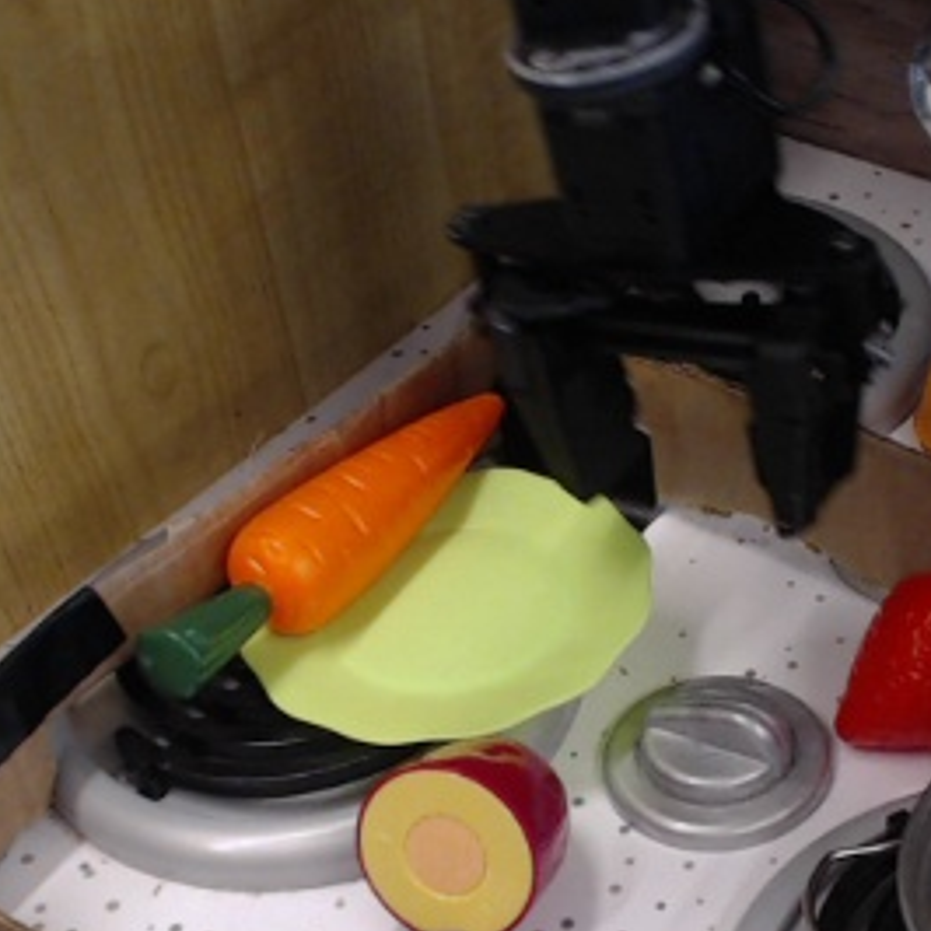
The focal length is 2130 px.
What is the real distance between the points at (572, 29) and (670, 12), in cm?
2.0
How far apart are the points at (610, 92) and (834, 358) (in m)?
0.071
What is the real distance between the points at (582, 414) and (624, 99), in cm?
9.0
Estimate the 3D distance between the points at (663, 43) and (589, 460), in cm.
11.1
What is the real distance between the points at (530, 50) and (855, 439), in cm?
11.1
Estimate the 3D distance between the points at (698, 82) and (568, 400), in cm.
8.3
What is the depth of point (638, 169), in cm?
42.3
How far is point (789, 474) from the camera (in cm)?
45.5
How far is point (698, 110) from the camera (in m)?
0.427
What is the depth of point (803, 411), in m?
0.441
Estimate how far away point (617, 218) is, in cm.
43.4
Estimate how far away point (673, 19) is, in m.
0.415
